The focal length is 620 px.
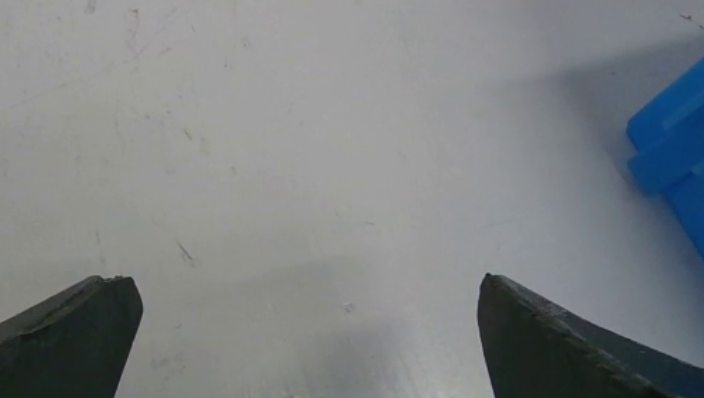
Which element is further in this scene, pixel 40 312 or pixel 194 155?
pixel 194 155

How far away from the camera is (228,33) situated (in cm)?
23.4

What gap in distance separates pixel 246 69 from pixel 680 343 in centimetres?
17.8

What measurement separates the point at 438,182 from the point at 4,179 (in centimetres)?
15.0

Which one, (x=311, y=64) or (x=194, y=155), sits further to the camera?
(x=311, y=64)

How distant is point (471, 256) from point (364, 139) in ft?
0.187

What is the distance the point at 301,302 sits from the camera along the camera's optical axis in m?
0.199

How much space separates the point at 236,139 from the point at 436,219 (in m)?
0.076

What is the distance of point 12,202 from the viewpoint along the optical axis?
19.3 cm

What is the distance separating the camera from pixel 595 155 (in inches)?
9.63

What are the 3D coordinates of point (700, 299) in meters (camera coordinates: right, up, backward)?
(0.125, -0.037, -0.228)

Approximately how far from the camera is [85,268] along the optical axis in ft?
0.633

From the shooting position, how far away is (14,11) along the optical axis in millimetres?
220

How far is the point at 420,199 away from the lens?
0.728ft

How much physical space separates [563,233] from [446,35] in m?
0.091

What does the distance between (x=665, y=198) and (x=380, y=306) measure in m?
0.122

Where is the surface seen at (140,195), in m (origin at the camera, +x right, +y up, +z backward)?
(-0.071, 0.001, -0.202)

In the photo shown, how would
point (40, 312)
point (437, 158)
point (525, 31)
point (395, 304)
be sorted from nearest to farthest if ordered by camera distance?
1. point (40, 312)
2. point (395, 304)
3. point (437, 158)
4. point (525, 31)

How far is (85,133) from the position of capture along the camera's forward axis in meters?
0.207

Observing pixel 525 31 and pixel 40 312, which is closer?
pixel 40 312

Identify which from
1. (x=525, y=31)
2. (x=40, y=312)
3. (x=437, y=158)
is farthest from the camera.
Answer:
(x=525, y=31)

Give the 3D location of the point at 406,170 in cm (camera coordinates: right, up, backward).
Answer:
(1.9, 1.0, -22.6)

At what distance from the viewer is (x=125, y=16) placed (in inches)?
8.98
